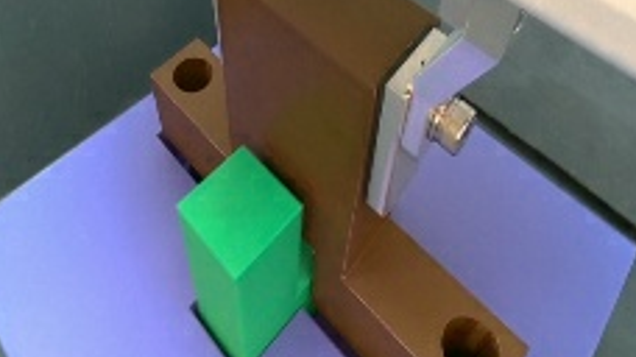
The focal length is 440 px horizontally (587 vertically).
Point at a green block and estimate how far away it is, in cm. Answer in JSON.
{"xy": [249, 263], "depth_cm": 13.6}
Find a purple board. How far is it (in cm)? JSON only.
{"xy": [82, 280], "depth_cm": 19.0}
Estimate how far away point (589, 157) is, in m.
0.28
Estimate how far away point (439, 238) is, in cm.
20.6
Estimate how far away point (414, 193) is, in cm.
21.9
